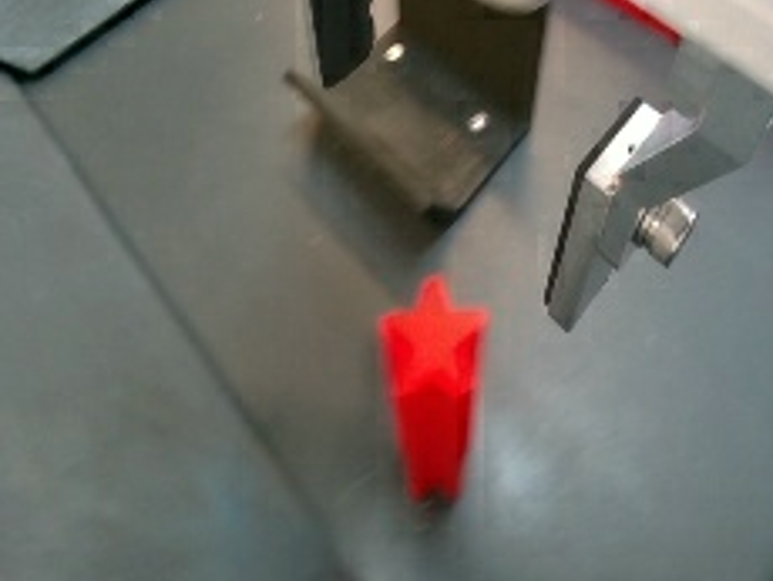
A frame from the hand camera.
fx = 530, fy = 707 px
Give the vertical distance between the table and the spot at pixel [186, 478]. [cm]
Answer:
4.1 centimetres
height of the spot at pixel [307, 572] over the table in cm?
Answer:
2.4 centimetres
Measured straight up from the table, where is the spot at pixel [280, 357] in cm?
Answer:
0.0 centimetres
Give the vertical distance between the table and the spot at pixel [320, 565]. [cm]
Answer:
2.0 centimetres
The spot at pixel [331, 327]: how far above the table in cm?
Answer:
0.0 centimetres
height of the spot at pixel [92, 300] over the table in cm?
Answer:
3.5 centimetres
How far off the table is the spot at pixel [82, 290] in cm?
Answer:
3.6 centimetres
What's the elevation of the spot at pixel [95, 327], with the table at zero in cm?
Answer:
4.0 centimetres
